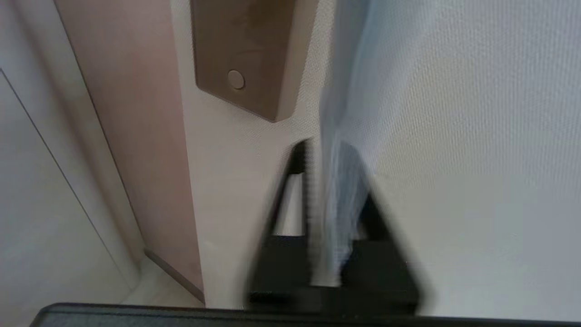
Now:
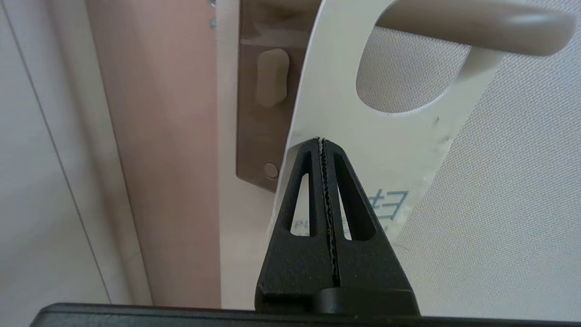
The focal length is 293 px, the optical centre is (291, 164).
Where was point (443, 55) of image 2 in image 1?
out of view
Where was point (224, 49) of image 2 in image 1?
out of view
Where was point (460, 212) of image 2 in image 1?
[453, 136]
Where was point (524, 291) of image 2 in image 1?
[504, 222]
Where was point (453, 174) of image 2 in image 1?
[451, 89]
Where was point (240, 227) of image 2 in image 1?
[210, 149]
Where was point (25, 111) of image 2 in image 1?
out of view
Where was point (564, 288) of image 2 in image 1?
[547, 219]
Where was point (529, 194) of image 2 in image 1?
[537, 116]
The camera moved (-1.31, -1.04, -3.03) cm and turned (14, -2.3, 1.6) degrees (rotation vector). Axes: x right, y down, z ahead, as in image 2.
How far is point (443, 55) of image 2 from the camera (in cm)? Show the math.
Match in image 1: out of view, so can't triangulate
Depth by eye ≈ 16.2 cm
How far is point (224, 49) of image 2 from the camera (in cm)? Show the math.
Match in image 1: out of view, so can't triangulate
Depth by eye ≈ 21.8 cm
